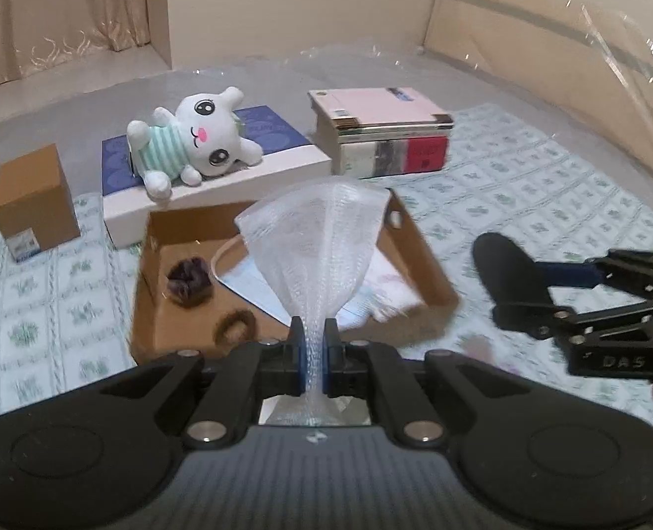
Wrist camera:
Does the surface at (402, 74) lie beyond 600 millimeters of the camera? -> Yep.
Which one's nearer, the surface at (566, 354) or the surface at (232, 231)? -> The surface at (566, 354).
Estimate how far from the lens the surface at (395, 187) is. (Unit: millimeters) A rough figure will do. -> ~625 millimeters.
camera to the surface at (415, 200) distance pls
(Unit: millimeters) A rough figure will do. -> ~602 millimeters.
